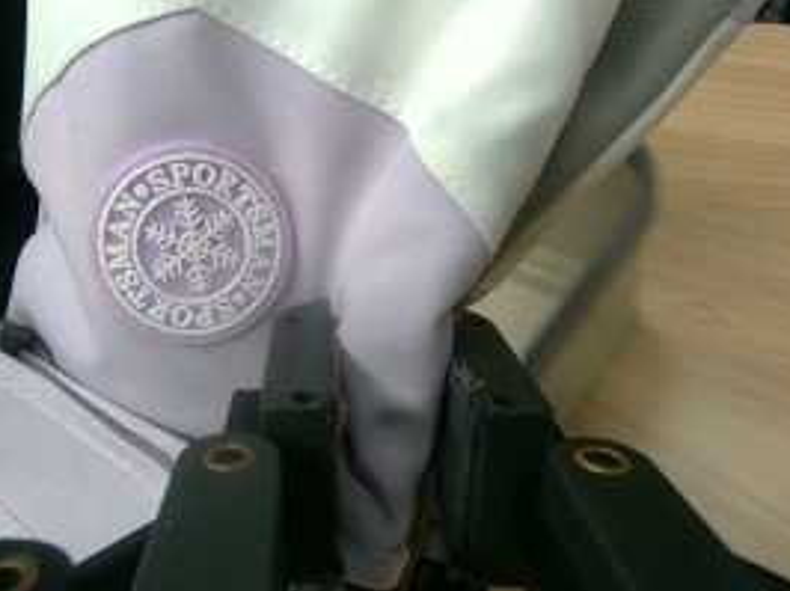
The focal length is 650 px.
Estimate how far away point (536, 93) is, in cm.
7.4
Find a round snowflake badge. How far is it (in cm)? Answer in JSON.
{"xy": [194, 242], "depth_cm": 8.9}
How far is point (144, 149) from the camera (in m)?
0.087
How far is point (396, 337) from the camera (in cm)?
8.0
